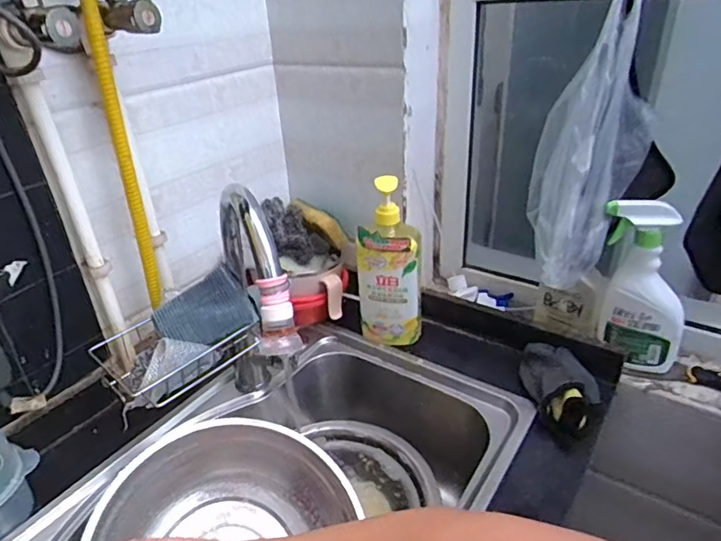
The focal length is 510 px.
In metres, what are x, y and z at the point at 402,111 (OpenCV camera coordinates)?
(0.060, -0.234, 0.751)

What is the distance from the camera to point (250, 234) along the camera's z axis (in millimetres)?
477

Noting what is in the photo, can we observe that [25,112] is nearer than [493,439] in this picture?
Yes

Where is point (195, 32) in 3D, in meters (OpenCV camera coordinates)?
(-0.235, -0.338, 0.712)

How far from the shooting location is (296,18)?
780mm

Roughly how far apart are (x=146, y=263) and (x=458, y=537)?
0.511m

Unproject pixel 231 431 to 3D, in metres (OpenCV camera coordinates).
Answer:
(-0.136, 0.169, 0.528)

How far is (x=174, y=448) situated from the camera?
1.685 feet

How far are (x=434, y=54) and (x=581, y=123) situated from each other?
10.02 inches

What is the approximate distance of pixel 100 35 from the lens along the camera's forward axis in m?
0.541

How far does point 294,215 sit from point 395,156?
203 mm

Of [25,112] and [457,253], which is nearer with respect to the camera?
[25,112]

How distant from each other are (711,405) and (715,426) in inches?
1.05

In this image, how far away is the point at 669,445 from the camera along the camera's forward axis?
0.727 m

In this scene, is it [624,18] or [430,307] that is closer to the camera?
[624,18]

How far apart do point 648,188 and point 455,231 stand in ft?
1.047

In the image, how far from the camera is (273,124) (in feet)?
2.913

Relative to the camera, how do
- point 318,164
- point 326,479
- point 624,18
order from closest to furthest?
point 326,479
point 624,18
point 318,164

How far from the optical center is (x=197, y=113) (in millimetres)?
752

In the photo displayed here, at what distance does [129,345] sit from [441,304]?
48.8 cm

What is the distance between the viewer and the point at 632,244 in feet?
2.253

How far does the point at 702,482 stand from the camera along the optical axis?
724 millimetres

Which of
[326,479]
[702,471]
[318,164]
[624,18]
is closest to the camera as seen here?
[326,479]
